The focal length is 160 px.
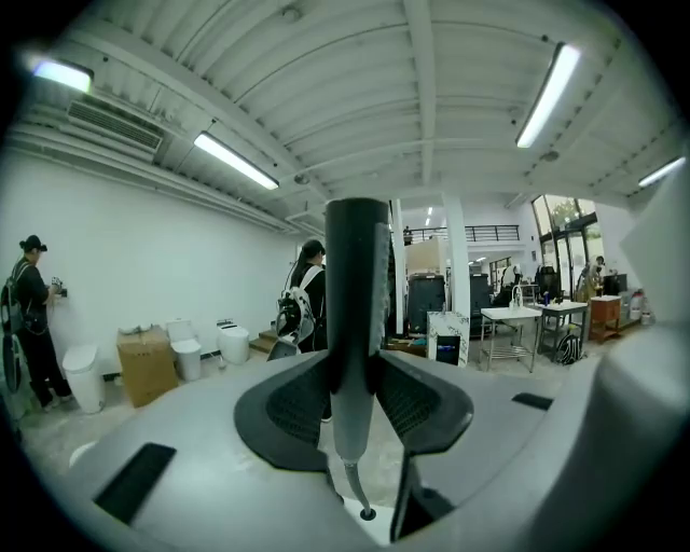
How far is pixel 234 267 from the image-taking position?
105.58 inches

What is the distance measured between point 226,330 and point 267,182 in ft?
7.722

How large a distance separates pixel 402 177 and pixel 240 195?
9.693 feet

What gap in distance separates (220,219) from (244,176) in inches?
35.57

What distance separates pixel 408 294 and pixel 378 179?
2.003m

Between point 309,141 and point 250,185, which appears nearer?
point 309,141

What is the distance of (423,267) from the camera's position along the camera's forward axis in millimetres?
3764

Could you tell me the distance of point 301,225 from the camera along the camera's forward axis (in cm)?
361.8

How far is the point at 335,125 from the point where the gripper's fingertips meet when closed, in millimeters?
2132

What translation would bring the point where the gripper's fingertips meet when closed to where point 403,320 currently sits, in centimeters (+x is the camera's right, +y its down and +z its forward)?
(93.6, 75.7, 258.0)

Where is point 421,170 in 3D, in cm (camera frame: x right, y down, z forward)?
(111.0, -160.5, 215.8)

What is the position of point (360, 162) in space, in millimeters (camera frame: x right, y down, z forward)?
(160, -1597, 2050)

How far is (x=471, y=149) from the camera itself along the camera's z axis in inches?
59.55

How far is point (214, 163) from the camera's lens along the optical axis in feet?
5.456

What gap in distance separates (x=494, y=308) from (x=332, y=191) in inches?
130.21

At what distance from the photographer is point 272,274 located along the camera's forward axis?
359.7 centimetres

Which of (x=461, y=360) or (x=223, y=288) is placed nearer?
(x=461, y=360)

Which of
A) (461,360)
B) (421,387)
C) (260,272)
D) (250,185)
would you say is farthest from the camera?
(260,272)

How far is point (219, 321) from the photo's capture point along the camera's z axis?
2321mm

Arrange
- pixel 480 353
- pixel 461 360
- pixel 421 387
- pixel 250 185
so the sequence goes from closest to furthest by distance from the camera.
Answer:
pixel 421 387 → pixel 461 360 → pixel 480 353 → pixel 250 185

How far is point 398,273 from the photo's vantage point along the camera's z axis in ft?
8.723

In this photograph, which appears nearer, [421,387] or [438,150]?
[421,387]

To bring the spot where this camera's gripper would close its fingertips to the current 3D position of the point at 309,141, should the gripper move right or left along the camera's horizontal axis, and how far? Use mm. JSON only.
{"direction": "left", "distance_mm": 485}

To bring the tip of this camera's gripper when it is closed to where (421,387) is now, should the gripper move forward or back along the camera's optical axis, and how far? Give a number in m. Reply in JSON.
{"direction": "back", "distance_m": 0.054}

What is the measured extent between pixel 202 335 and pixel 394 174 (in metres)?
4.014

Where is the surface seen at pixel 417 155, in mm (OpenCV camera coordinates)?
(938, -1628, 1849)

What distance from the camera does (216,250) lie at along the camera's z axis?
233.7cm
